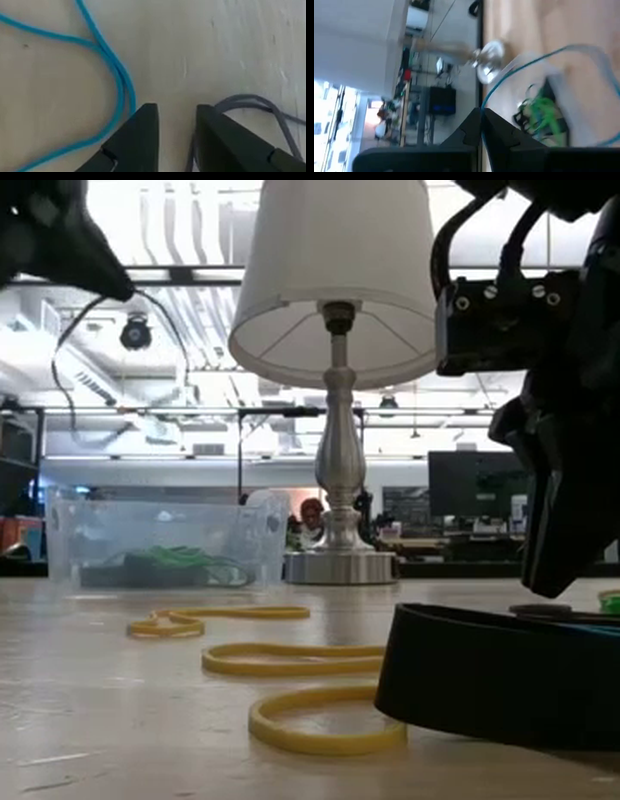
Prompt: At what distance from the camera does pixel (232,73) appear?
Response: 12.7 cm

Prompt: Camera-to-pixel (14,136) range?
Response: 12.1 cm

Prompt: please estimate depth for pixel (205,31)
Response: 12.5 cm

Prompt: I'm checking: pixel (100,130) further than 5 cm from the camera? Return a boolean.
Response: true

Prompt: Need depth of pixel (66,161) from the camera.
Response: 12.3 cm

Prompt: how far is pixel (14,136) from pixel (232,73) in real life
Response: 7.9 cm

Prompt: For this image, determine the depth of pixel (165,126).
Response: 12.6 cm

